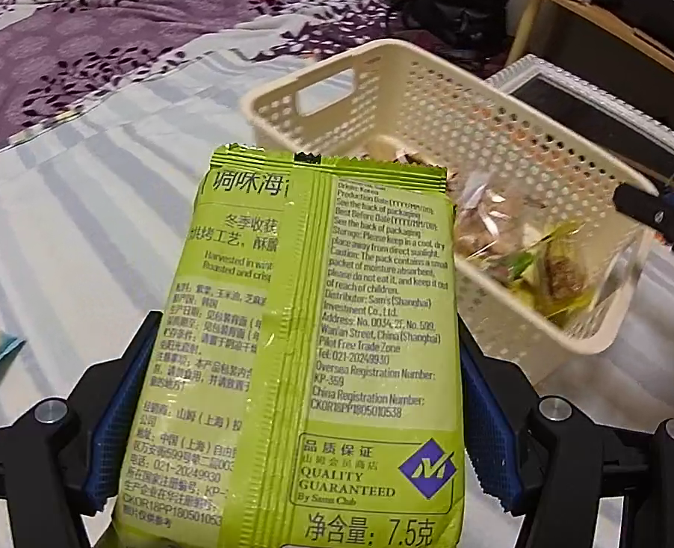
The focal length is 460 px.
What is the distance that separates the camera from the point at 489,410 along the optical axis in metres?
0.081

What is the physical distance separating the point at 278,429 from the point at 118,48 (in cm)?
86.9

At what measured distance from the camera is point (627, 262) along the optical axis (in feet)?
0.861

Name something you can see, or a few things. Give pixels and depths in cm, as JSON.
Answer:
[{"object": "cream perforated basket", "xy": [544, 161], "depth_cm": 35.4}, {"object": "green seaweed snack packet", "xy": [305, 386], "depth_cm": 8.5}]

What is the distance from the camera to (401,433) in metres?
0.082

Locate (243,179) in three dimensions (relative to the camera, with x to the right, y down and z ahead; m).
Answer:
(-0.023, -0.023, 0.109)

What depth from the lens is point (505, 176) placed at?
38.8 centimetres

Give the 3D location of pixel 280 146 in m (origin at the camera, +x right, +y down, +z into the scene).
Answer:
(-0.036, -0.082, 0.287)

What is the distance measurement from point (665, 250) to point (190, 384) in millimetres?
489

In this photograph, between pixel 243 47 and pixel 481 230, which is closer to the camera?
pixel 481 230

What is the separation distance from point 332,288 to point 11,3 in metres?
1.311

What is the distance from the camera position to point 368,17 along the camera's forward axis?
2.981 feet

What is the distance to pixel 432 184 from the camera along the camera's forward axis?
4.58 inches

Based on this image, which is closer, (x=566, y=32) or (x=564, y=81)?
(x=564, y=81)

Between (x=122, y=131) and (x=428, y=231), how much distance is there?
47.7 cm

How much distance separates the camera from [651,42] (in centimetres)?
55.5

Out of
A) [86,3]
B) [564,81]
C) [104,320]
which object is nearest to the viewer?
[104,320]

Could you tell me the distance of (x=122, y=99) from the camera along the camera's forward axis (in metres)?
0.604
